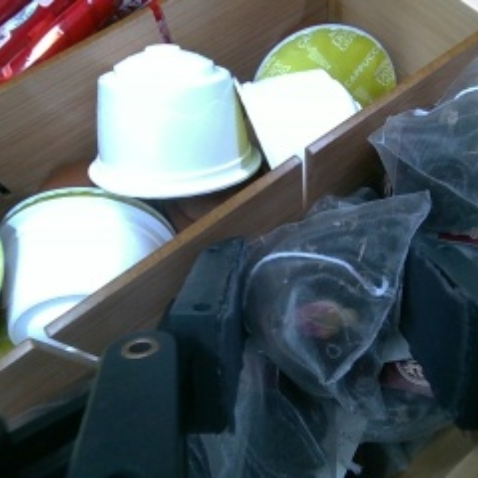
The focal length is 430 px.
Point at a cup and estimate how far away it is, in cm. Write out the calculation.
Position in the image: (178, 152)
Edge pixels: (175, 44), (175, 196)
Apparent size = 196 - 44 = 152 px
Physical size ≈ 4.3 cm
Distance = focal length · physical size / apparent size = 430 · 4.3 / 152 = 12.2 cm
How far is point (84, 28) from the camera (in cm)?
12.9
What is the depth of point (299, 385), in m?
0.10
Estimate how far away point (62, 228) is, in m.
0.11
